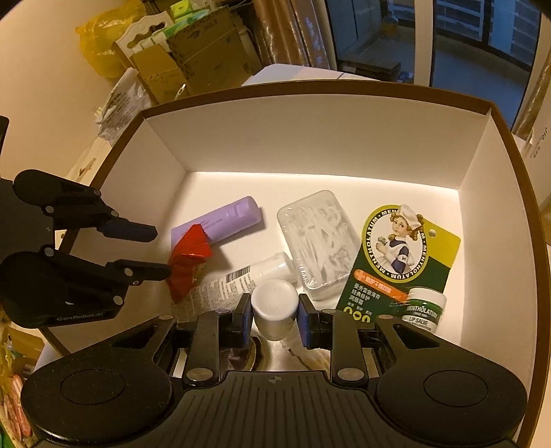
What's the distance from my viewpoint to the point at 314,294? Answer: around 20.6cm
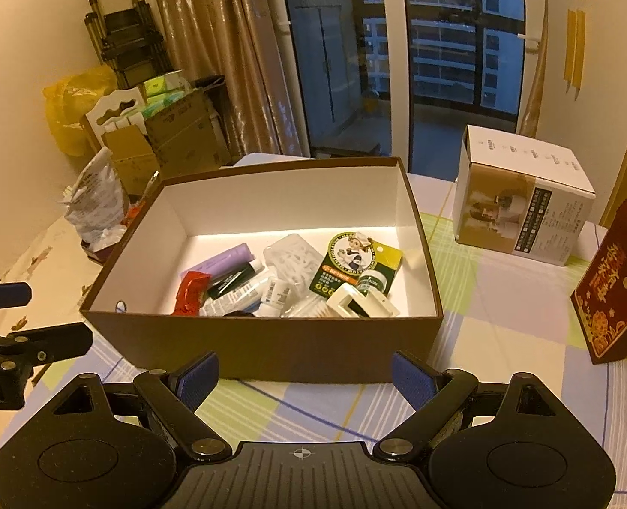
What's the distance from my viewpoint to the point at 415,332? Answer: around 23.2cm
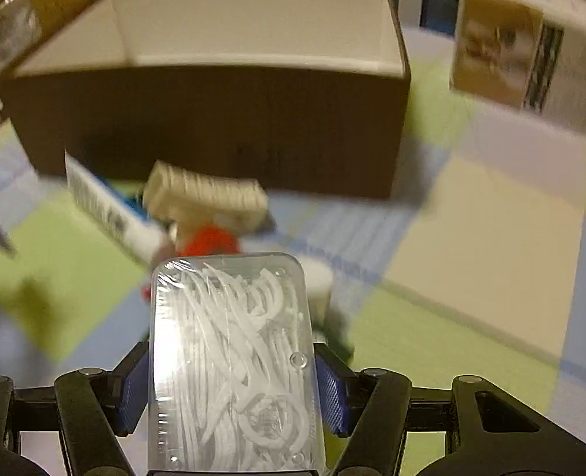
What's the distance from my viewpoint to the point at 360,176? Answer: around 33.4cm
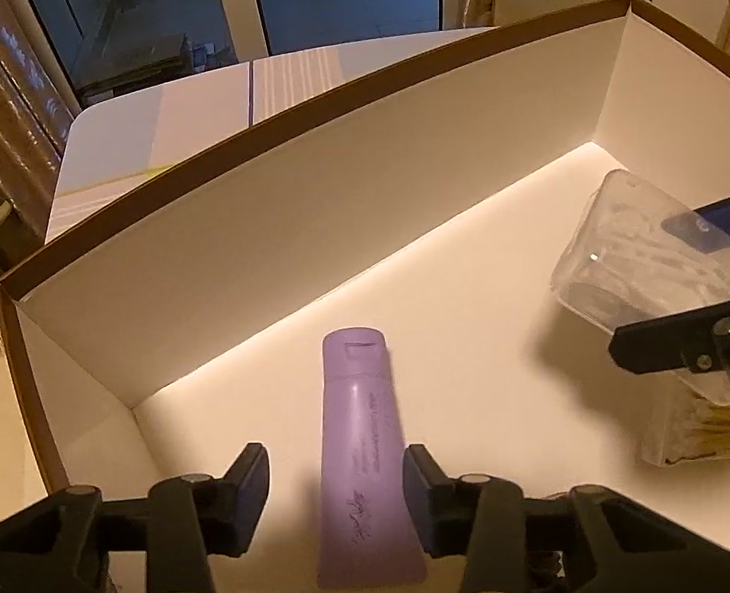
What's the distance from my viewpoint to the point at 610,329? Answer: around 16.7cm
